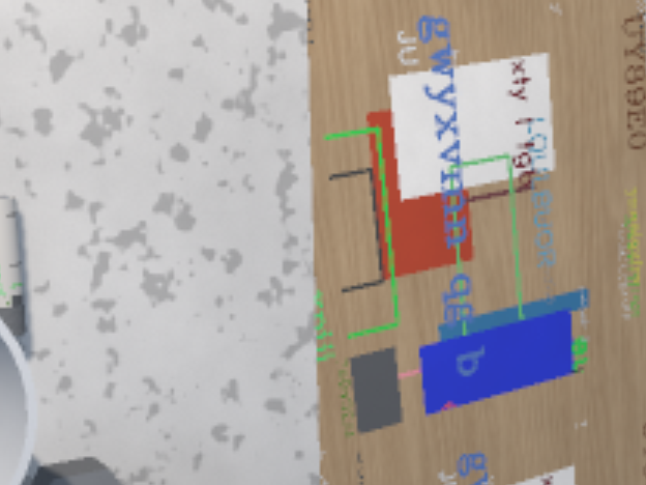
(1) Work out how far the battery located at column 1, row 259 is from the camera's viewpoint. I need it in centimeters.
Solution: 38.1
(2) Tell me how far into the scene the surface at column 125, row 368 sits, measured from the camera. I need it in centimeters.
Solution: 42.2
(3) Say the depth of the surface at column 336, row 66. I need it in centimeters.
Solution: 46.1
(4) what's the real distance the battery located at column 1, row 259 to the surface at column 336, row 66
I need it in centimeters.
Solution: 16.3
